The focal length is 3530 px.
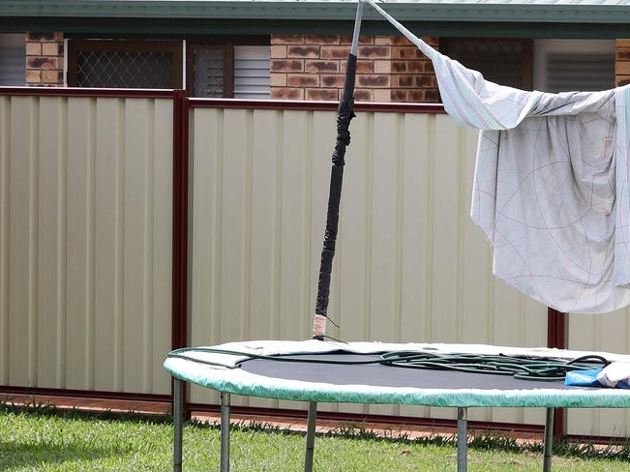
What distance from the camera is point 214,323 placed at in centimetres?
1832

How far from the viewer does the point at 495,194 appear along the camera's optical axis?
14.6m

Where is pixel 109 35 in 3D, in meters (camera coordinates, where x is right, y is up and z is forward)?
(-1.35, 1.32, 23.27)

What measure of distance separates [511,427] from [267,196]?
1.78 meters

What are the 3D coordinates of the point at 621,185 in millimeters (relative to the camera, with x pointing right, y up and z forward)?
(1220, 202, 14023)

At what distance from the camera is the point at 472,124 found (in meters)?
14.2

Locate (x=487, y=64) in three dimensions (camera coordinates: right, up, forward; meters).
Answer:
(1.11, 1.10, 22.65)

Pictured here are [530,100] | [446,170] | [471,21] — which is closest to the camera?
[530,100]

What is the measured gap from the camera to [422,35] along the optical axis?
21.6 m

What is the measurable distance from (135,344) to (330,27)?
12.6ft

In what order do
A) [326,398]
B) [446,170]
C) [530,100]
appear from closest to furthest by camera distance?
[326,398]
[530,100]
[446,170]

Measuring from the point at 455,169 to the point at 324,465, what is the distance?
224 cm

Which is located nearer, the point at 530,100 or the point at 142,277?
the point at 530,100

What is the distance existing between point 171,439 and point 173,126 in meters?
1.96

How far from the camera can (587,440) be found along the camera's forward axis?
685 inches

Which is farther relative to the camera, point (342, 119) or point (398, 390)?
point (342, 119)

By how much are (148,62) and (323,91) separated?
2176 millimetres

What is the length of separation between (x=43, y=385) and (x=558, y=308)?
492 centimetres

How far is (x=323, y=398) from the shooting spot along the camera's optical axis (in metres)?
11.9

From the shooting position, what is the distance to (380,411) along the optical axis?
17.9 meters

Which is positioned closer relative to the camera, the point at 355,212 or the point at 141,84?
the point at 355,212

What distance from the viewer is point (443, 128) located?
17642mm

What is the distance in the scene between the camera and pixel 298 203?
59.3 ft
